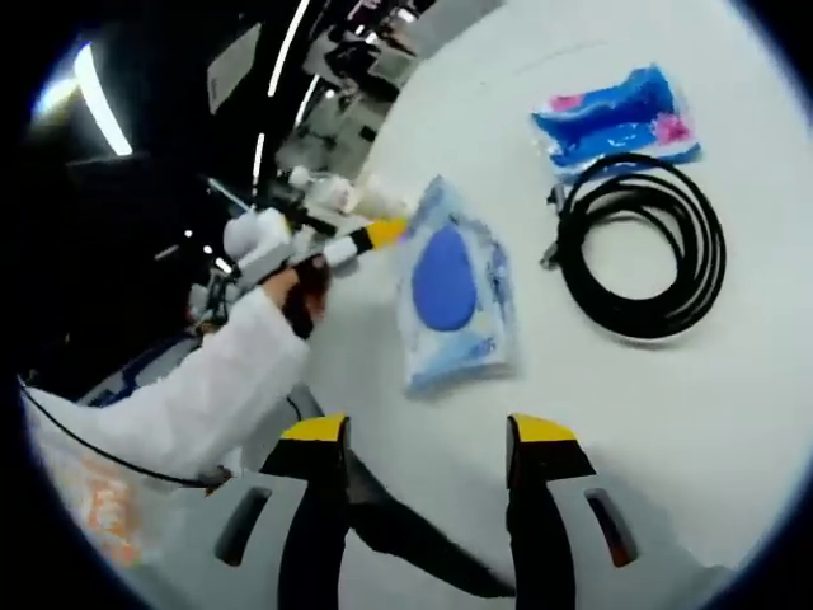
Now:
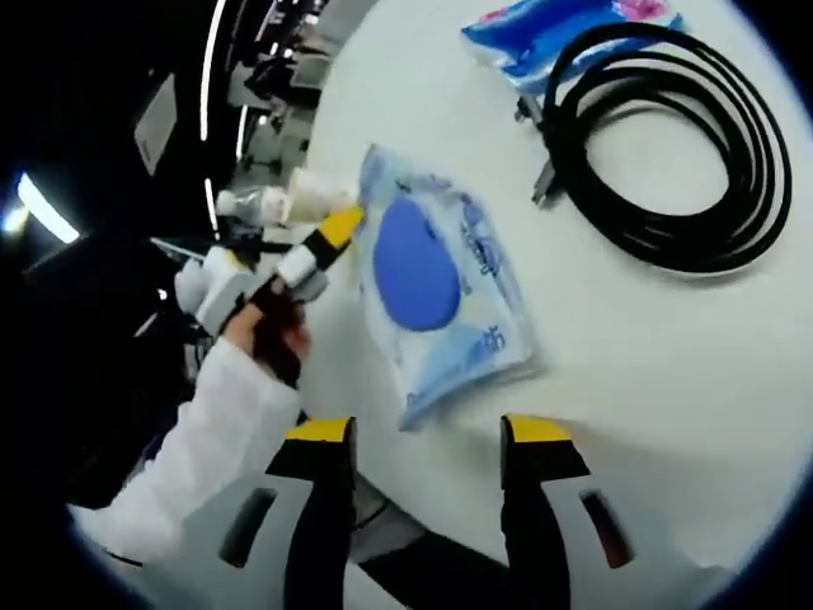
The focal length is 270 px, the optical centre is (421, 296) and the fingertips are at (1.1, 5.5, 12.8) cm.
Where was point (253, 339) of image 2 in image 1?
[285, 299]
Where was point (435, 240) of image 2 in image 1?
[467, 267]
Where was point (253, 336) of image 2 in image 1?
[286, 296]
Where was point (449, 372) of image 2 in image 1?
[450, 362]
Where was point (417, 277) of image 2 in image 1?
[446, 291]
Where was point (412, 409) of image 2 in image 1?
[414, 383]
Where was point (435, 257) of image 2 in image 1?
[463, 279]
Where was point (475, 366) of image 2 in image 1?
[470, 360]
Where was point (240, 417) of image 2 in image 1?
[261, 359]
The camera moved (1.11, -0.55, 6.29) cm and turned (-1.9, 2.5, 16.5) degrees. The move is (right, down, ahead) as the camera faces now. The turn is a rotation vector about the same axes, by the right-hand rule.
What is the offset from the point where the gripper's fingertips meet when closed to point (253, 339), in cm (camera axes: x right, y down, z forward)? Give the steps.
Same point in image 1: (285, 299)
Lens distortion: too large to triangulate
Depth by eye ≈ 19.3 cm
Right of the camera ≈ -14.2 cm
Down from the camera ≈ 3.6 cm
From the fingertips = (right, down, depth) - fingertips = (-14.2, 3.6, 19.3) - (1.1, 5.5, 12.8) = (-15.3, -1.9, 6.5) cm
Between the fingers? no
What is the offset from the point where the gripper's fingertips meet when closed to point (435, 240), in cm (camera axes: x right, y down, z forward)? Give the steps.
Same point in image 1: (467, 267)
Lens distortion: small
Corrected for the turn = (467, 267) rotated by (1.9, -2.5, -16.5) degrees = (444, 248)
Disparity in x = 444 - 435 = 9 px, too small to triangulate
Depth by eye ≈ 16.8 cm
Right of the camera = (x - centre x) * depth / focal length = (435 - 421) * 16.8 / 270 = 0.9 cm
Down from the camera = (y - centre y) * depth / focal length = (240 - 296) * 16.8 / 270 = -3.5 cm
From the fingertips = (right, down, depth) - fingertips = (0.9, -3.5, 16.8) - (1.1, 5.5, 12.8) = (-0.2, -9.0, 4.0) cm
Between the fingers? no
